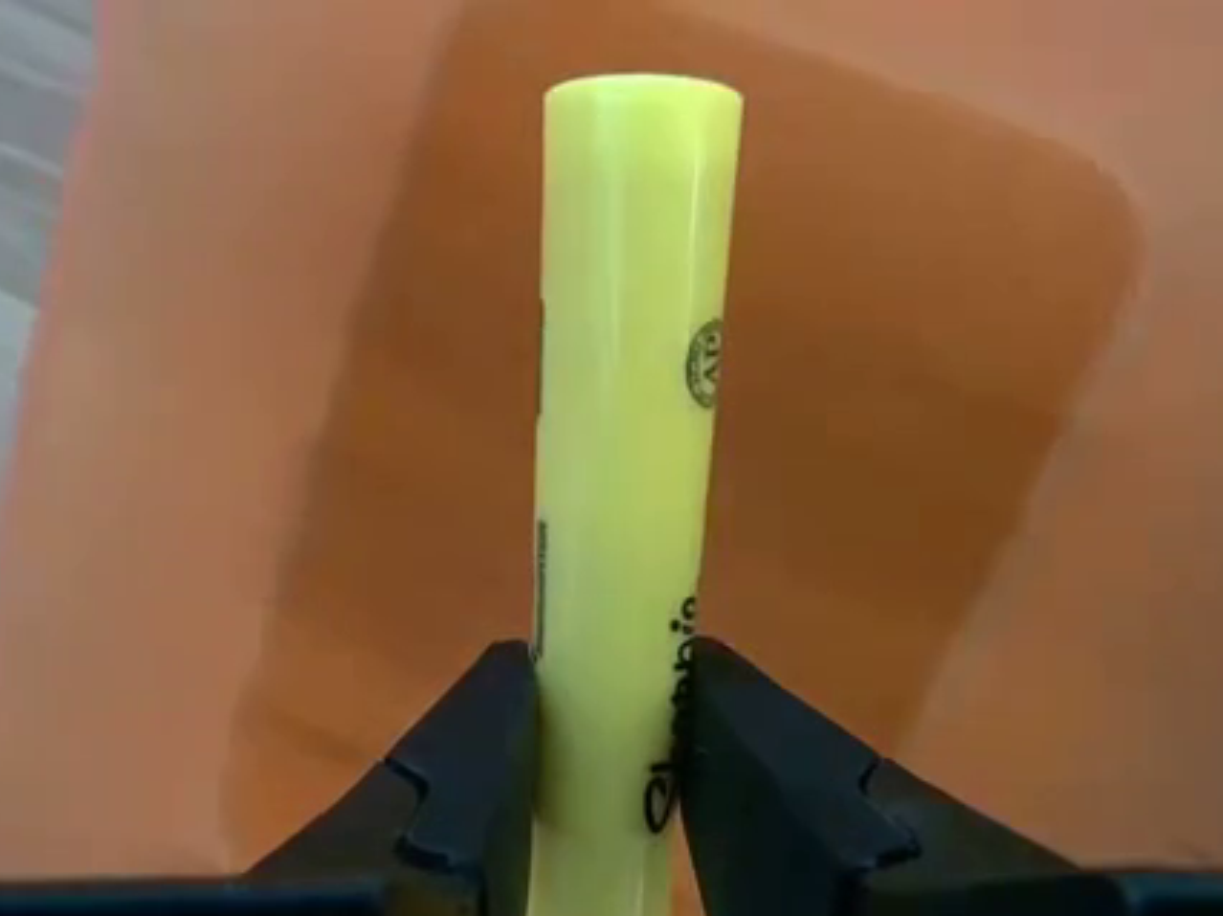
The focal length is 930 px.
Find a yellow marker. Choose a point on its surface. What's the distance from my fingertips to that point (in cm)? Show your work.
Where the fingertips would meet: at (615, 672), depth ≈ 10.9 cm
Yellow marker: at (641, 130), depth ≈ 7.8 cm
Forward = object depth − fingertip depth = 7.8 − 10.9 = -3.1 cm
Right of the fingertips ≈ -0.1 cm
Down from the fingertips ≈ -5.1 cm
Distance = √(forward² + right² + down²) = √((-3.1)² + (-0.1)² + (-5.1)²) = 6.0 cm
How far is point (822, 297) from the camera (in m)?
0.138
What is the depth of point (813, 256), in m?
0.137
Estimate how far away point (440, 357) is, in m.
0.149
